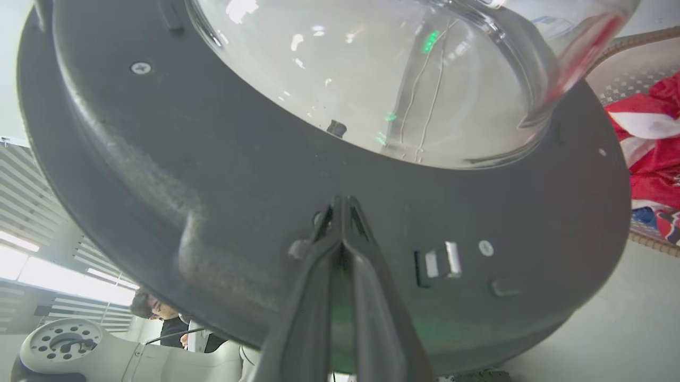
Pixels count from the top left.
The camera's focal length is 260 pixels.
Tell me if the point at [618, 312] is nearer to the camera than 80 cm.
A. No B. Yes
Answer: B.
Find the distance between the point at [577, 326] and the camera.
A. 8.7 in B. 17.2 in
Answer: B.
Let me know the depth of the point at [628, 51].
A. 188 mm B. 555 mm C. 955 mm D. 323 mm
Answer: D.
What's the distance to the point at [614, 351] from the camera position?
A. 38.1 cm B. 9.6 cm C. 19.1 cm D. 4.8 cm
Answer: A.
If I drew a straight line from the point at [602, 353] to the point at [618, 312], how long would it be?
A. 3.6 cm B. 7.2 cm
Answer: B.
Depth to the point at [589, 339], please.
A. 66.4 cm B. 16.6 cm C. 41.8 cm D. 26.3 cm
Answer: C.
